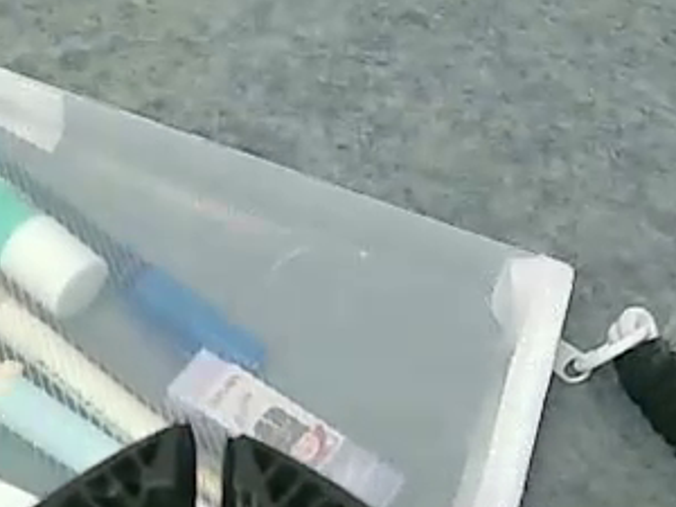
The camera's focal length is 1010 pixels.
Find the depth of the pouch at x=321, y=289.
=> Roughly 290 mm from the viewpoint.
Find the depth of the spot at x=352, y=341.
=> Roughly 282 mm from the viewpoint.
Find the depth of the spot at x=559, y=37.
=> Roughly 374 mm from the viewpoint.
